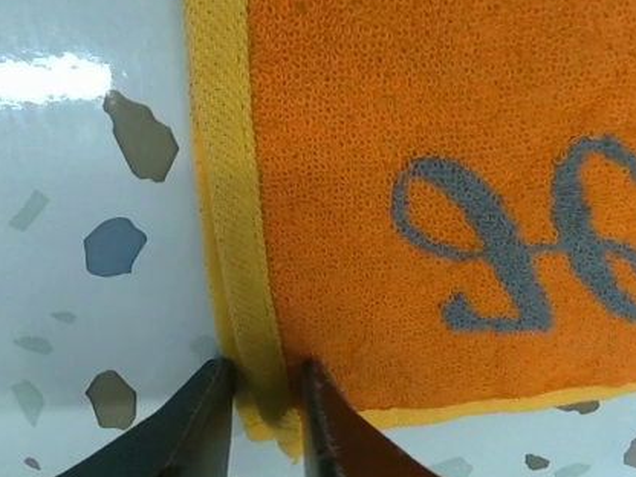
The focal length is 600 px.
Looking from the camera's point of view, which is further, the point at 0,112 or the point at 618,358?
the point at 618,358

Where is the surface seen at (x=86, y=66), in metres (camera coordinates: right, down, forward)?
(-0.042, -0.031, 0.109)

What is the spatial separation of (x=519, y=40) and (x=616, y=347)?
0.09 metres

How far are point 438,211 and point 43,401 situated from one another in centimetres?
10.7

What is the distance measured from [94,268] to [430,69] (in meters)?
0.08

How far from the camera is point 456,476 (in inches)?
7.14

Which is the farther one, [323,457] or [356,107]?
[356,107]

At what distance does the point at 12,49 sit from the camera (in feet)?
0.35

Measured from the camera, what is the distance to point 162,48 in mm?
109

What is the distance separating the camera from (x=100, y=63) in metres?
0.11

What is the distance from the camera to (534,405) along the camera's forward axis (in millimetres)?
160

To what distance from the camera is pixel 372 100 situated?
0.11m

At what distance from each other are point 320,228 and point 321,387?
0.03m

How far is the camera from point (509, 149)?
12.2 cm

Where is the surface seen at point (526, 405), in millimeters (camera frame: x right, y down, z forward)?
(56, 45, 159)

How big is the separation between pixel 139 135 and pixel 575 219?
93mm

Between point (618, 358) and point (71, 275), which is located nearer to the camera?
point (71, 275)

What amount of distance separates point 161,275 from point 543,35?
91mm

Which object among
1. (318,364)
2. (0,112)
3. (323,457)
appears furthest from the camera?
(318,364)

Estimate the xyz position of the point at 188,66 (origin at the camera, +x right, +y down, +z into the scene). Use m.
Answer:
(-0.024, -0.032, 0.111)

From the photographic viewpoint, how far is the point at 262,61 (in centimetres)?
10.8

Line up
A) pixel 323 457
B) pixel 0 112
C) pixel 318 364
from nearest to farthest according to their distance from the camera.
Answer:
1. pixel 323 457
2. pixel 0 112
3. pixel 318 364

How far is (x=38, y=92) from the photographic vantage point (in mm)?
109
